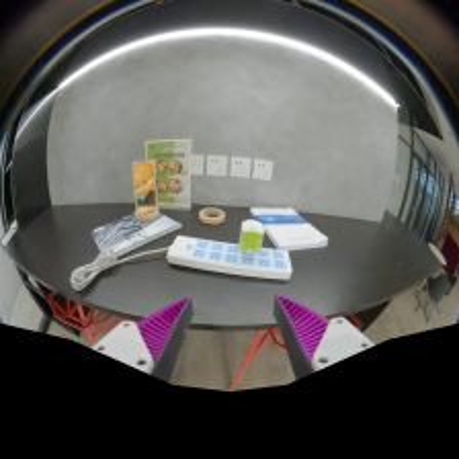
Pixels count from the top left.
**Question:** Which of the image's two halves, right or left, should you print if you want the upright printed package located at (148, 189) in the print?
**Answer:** left

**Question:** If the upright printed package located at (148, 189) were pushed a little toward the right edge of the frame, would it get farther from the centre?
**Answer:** no

